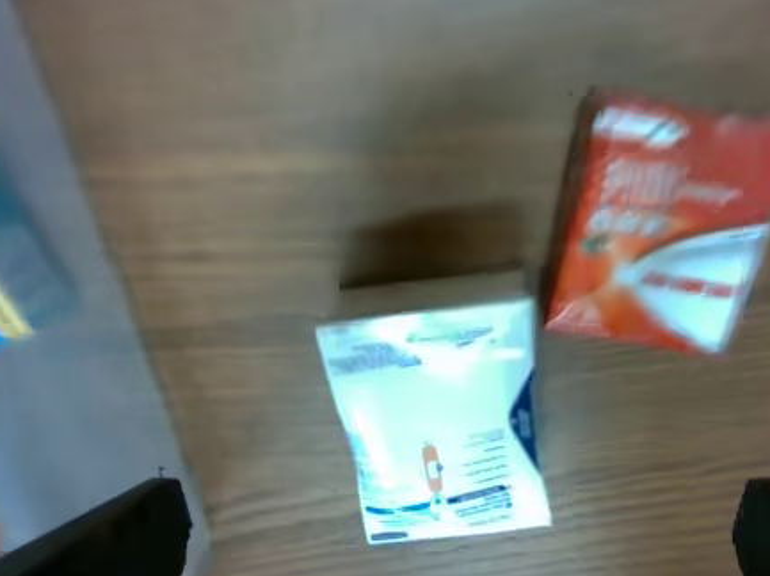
how far do I still have to push forward to be even with the red box at 678,169
In cm, please. Round it. Format: JSON
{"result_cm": 12}
If I wanted my jaws lined up with the red box at 678,169, how far would I slide sideways (cm)? Round it. Format: JSON Use signs: + is right.
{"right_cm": 8}
As the gripper's camera sees it, which way, up or down, to aim at the red box at 678,169? Format: JSON
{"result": "up"}
